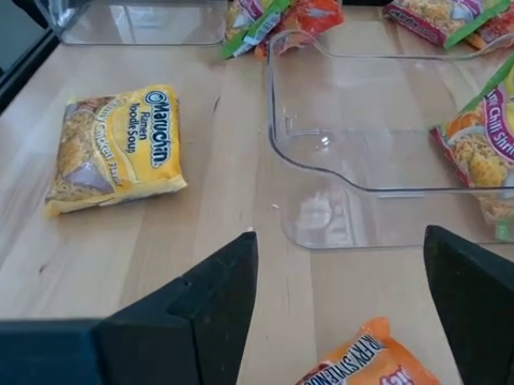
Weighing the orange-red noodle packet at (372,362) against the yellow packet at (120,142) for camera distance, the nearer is the orange-red noodle packet.
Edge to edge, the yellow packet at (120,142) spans 10.0 centimeters.
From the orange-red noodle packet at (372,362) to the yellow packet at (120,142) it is 25.9 centimeters.
